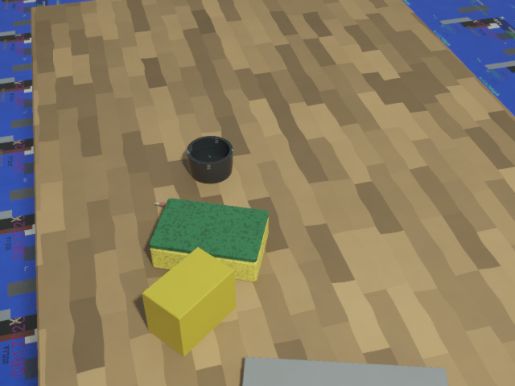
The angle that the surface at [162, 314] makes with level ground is 90°.
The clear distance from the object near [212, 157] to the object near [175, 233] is 0.062 m.
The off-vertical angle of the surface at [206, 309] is 0°.
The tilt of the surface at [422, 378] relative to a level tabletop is 0°.
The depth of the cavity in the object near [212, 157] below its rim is 0.024 m.
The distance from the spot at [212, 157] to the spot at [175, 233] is 0.155 m.
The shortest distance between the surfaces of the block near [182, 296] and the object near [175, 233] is 0.012 m.
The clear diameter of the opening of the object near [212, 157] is 0.044 m.
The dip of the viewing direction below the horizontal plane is 42°.
